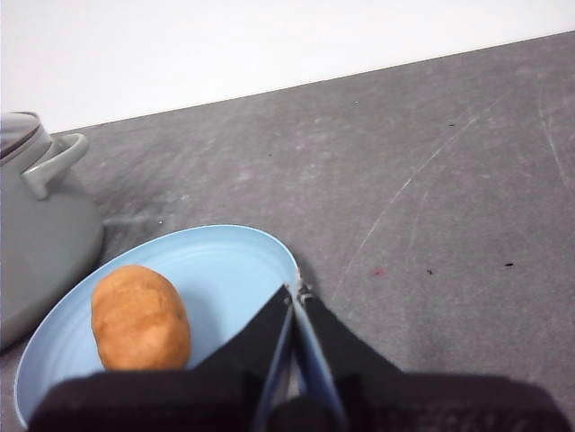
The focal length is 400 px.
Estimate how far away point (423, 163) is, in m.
0.420
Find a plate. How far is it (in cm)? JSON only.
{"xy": [226, 269], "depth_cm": 34.0}
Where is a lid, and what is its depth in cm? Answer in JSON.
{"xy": [27, 121], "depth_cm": 37.9}
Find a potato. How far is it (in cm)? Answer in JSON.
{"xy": [140, 328], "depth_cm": 23.8}
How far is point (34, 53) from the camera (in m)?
0.806
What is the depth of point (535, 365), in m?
0.220
